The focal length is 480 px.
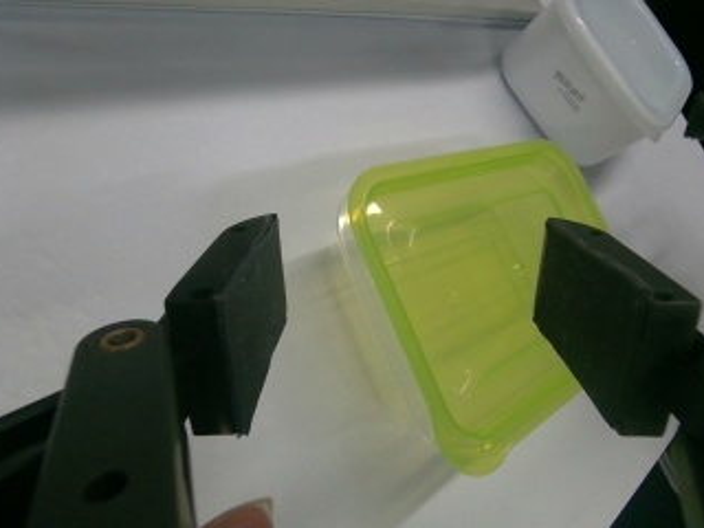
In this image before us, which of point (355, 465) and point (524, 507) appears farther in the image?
point (524, 507)

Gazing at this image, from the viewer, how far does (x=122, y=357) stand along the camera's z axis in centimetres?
7.0

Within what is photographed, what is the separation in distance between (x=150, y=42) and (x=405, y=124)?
131 mm

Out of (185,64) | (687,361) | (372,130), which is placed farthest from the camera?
(372,130)

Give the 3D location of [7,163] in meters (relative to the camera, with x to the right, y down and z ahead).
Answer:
(-0.113, -0.033, 0.161)

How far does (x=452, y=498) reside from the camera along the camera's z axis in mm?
196

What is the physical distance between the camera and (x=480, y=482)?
0.21 m

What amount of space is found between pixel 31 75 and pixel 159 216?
66 millimetres

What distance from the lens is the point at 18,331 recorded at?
0.15 m

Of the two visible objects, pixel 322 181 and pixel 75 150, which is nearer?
pixel 75 150

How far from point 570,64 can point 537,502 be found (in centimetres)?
25.0

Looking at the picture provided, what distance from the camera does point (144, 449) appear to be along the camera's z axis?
55mm

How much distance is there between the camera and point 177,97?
201 millimetres

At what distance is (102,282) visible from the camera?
6.37 inches

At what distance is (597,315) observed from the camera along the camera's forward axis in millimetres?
87

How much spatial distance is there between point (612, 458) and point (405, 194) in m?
0.19

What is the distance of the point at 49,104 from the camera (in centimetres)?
17.5

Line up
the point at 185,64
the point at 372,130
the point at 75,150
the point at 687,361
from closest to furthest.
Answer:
the point at 687,361 → the point at 75,150 → the point at 185,64 → the point at 372,130

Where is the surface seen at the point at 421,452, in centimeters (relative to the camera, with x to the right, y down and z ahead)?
(2.9, 7.8, 19.7)

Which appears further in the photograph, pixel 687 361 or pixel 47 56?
pixel 47 56

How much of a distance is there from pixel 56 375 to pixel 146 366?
0.326 ft

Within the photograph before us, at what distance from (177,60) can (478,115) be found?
182 millimetres

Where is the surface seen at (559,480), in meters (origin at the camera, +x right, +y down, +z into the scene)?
(0.102, 0.107, 0.228)
